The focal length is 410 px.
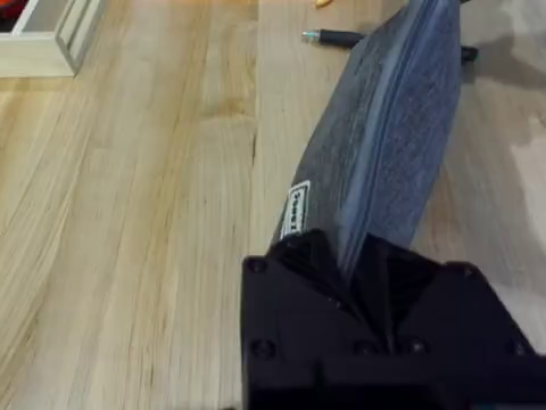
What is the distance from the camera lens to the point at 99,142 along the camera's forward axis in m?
0.327

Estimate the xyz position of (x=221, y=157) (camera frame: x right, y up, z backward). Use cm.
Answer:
(-4.0, 3.6, -31.5)

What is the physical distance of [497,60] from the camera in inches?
14.01

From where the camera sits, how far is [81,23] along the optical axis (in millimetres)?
389

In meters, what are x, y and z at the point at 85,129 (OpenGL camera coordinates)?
(-0.157, 0.063, -0.335)

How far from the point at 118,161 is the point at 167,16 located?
0.577 ft

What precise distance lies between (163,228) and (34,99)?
0.188m

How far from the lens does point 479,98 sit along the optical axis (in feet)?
1.102

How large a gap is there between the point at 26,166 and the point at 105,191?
76 mm

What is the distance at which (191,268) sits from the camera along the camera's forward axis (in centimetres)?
27.0

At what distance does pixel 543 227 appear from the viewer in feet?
0.918

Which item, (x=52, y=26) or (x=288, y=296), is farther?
(x=52, y=26)

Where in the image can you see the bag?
(390, 136)

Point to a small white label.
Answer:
[296, 210]

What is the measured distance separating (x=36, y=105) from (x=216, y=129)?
0.550 feet

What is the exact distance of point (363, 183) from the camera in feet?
0.566

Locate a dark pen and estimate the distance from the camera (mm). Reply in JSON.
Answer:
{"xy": [334, 37], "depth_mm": 366}

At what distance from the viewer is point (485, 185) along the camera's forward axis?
29.7 cm

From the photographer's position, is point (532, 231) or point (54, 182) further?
point (54, 182)

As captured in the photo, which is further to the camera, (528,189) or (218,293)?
(528,189)
